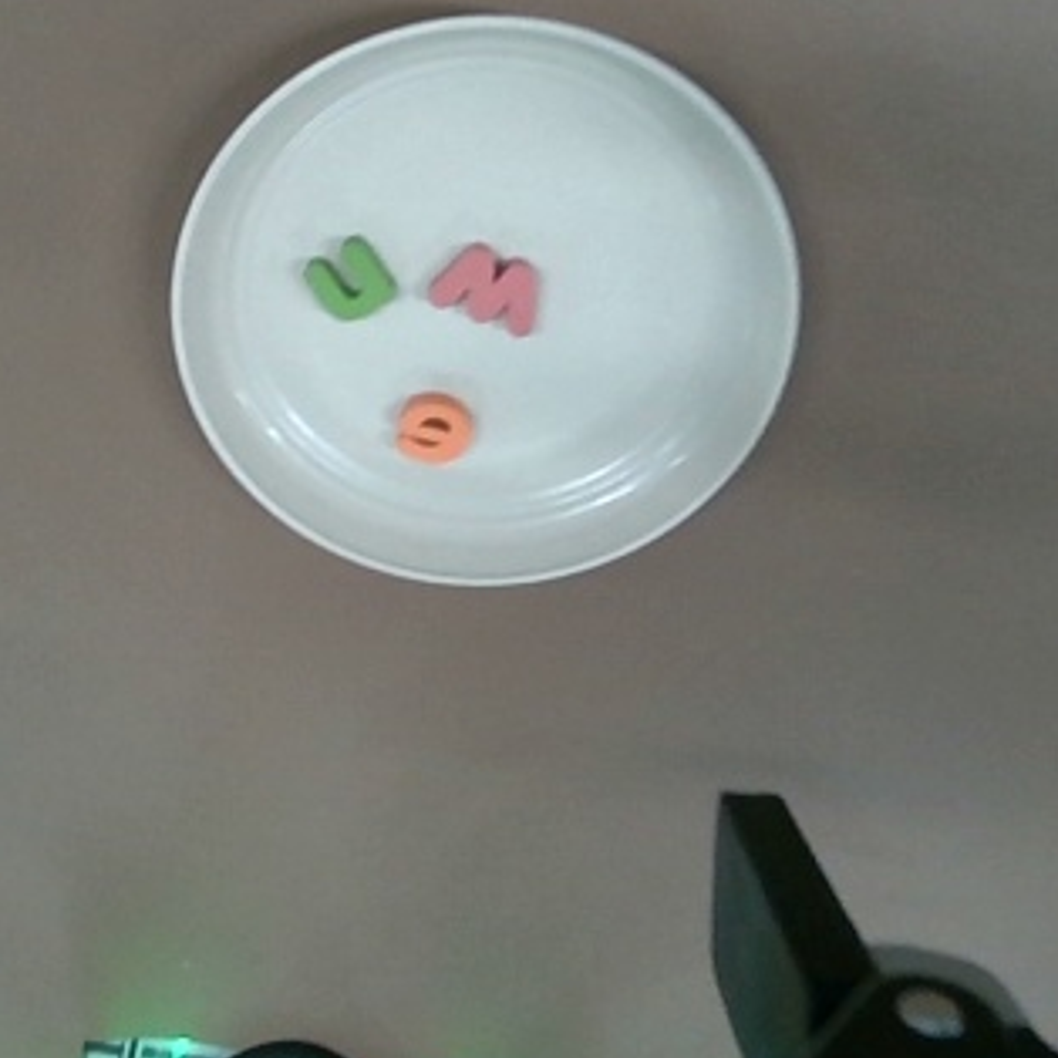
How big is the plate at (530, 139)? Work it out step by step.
True size ≈ 19.7 cm
Edge pixels: (173, 301), (796, 301)
Size in the image = 796 - 173 = 623 px
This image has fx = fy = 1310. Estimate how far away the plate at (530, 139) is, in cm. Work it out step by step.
Depth = focal length × true size / size in the image = 1310 × 19.7 / 623 = 41.4 cm
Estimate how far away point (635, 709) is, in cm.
51.6
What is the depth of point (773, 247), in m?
0.406
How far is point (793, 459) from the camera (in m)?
0.464
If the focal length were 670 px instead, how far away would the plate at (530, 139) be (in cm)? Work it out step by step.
Depth = focal length × true size / size in the image = 670 × 19.7 / 623 = 21.2 cm
